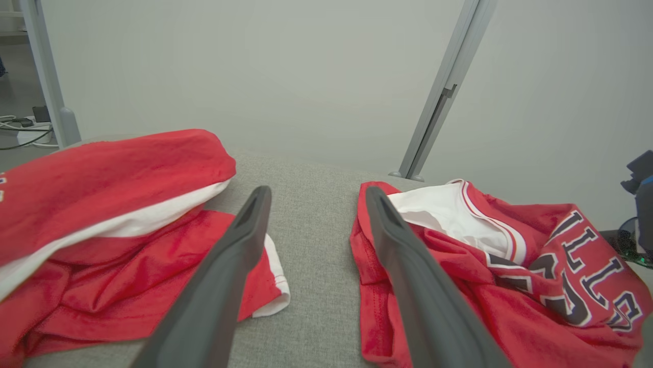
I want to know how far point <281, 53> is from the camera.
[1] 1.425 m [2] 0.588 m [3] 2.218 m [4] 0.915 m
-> 2
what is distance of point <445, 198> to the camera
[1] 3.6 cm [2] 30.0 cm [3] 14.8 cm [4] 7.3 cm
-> 2
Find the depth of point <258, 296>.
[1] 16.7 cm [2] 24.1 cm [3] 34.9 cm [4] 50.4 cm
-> 1
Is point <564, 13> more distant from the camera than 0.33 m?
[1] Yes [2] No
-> 1
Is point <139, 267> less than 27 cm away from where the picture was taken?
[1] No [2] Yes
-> 2
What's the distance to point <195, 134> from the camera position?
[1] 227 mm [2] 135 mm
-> 1
